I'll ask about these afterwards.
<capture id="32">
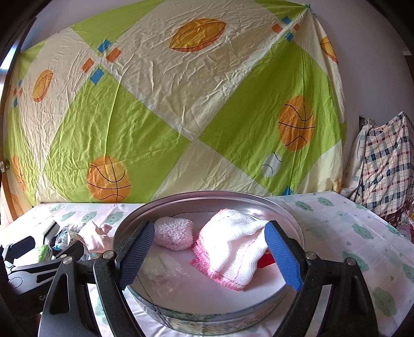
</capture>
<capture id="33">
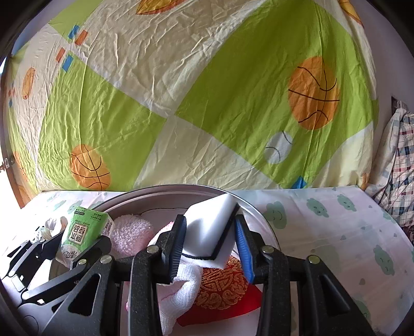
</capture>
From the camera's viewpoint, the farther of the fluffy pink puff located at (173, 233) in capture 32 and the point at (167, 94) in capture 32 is the point at (167, 94) in capture 32.
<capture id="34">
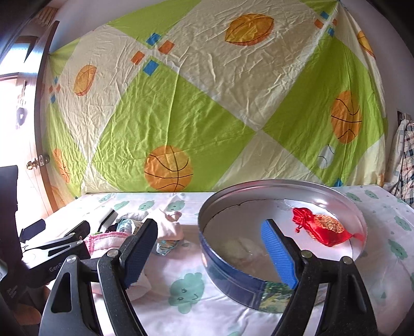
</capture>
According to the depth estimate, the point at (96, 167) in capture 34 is forty-six centimetres from the camera.
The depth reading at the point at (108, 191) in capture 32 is thirty-nine centimetres.
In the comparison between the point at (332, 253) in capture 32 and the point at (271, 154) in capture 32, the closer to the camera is the point at (332, 253) in capture 32.
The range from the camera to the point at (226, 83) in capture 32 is thirty-three centimetres.
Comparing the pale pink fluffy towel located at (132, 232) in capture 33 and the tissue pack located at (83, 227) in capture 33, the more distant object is the pale pink fluffy towel.
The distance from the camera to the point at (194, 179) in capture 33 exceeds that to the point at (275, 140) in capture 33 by six centimetres.
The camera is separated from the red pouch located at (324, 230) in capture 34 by seventeen centimetres.
